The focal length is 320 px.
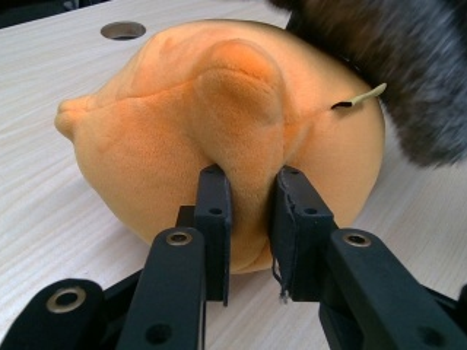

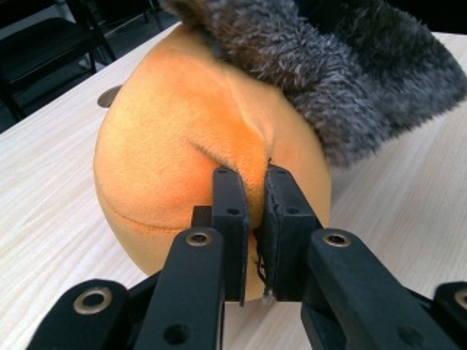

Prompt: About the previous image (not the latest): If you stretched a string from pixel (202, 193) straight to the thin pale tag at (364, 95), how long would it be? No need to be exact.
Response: Pixel (202, 193) and the thin pale tag at (364, 95) are 8 cm apart.

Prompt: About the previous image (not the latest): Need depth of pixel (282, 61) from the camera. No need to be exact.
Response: From the lens, pixel (282, 61) is about 10 cm away.

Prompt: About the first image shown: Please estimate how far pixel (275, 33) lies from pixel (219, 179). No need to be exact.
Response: The estimated distance from pixel (219, 179) to pixel (275, 33) is 6 cm.

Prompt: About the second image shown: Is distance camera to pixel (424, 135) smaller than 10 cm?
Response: no

